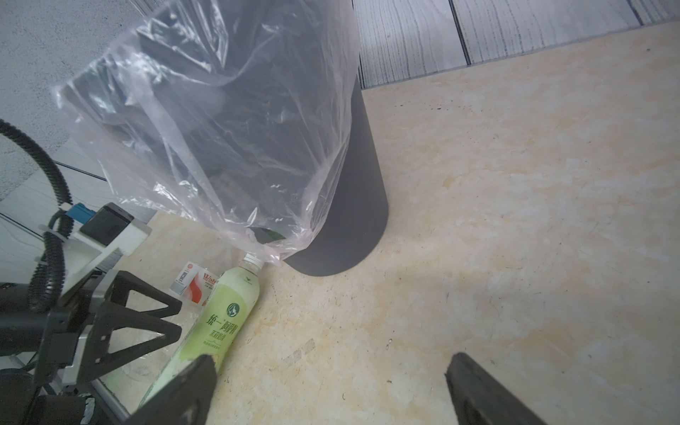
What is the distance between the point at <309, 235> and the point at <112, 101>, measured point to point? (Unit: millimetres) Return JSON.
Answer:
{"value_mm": 138}
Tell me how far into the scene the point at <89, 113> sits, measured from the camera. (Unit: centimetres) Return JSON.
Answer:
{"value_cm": 12.4}
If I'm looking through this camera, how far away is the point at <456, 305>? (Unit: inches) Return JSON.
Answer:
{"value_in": 9.9}
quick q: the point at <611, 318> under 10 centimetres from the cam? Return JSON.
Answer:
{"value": false}
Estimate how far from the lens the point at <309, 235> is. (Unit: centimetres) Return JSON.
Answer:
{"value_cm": 19.9}
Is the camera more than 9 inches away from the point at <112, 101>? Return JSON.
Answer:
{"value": false}
